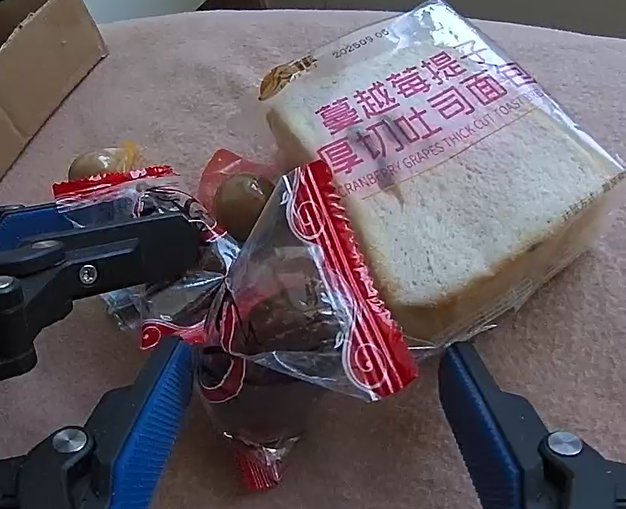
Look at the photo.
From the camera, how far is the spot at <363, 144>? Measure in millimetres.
Roughly 138 millimetres from the viewpoint.
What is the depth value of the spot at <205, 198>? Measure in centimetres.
The spot at <205, 198> sits about 18.4 centimetres away.
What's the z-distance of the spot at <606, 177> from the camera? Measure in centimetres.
Looks like 11.2 centimetres.
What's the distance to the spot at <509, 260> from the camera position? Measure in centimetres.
About 11.3 centimetres from the camera.
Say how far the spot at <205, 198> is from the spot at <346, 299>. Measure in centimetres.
My estimate is 10.5 centimetres.
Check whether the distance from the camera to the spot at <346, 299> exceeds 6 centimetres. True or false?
True.
